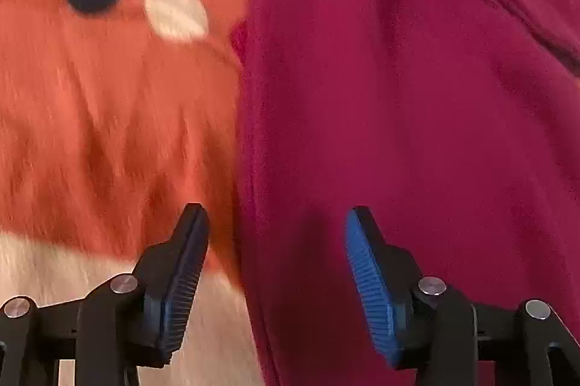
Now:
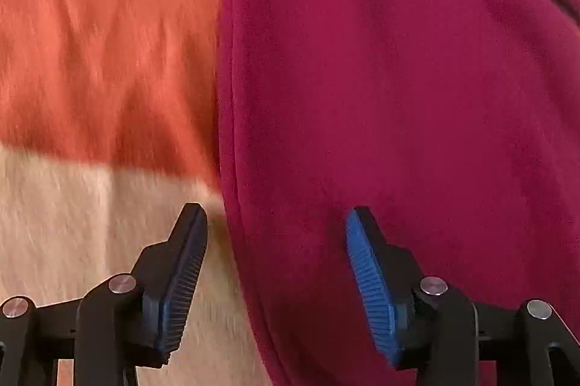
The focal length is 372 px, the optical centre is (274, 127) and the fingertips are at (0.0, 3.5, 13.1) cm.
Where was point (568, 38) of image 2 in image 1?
[571, 95]
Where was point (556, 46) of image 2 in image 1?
[559, 105]
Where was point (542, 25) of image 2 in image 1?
[546, 86]
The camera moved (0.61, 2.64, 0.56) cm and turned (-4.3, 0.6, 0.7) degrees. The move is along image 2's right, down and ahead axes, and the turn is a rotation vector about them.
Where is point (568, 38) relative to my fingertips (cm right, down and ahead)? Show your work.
Same point in image 1: (571, 95)
Lens distortion: too large to triangulate
Estimated depth ≈ 20.2 cm
Right of the camera ≈ 21.3 cm
Down from the camera ≈ -6.5 cm
From the fingertips = (right, down, depth) − fingertips = (21.3, -6.5, 20.2) − (0.0, 3.5, 13.1) = (21.3, -10.0, 7.1) cm
Would the fingertips close on that exact spot? no
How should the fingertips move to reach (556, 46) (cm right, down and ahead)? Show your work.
Same point in image 1: (559, 105)
Lens distortion: too large to triangulate
Estimated depth ≈ 19.9 cm
Right of the camera ≈ 19.6 cm
Down from the camera ≈ -5.6 cm
From the fingertips = (right, down, depth) − fingertips = (19.6, -5.6, 19.9) − (0.0, 3.5, 13.1) = (19.6, -9.1, 6.8) cm
Would the fingertips close on that exact spot? no
